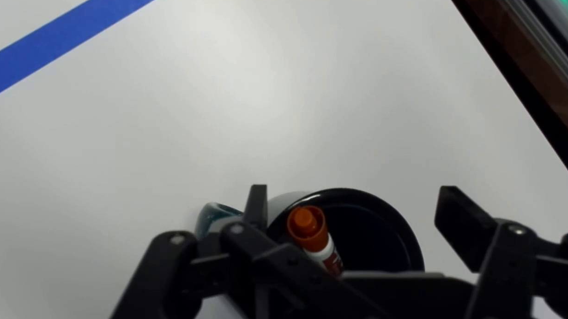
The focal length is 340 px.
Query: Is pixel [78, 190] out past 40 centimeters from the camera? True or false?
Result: False.
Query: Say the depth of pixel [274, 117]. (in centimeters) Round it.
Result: 27 centimeters.
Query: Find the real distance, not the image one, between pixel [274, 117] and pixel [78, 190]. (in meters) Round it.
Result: 0.15 meters.
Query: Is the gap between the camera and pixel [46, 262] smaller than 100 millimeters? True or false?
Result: False.
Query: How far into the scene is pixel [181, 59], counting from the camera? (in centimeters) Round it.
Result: 25 centimeters.
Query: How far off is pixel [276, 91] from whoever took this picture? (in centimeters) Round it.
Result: 27 centimeters.
